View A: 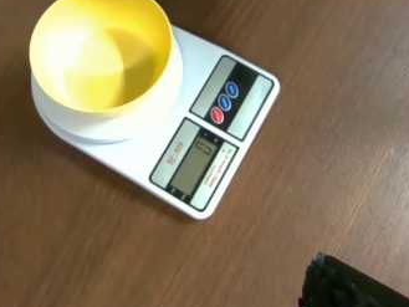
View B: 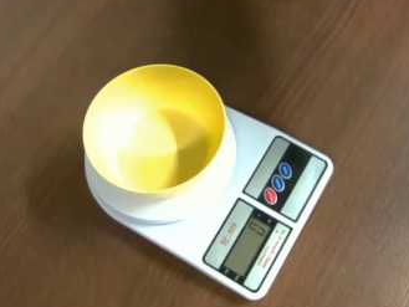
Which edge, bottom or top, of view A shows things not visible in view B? bottom
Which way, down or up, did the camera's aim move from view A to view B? up
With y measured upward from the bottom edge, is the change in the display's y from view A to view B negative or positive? negative
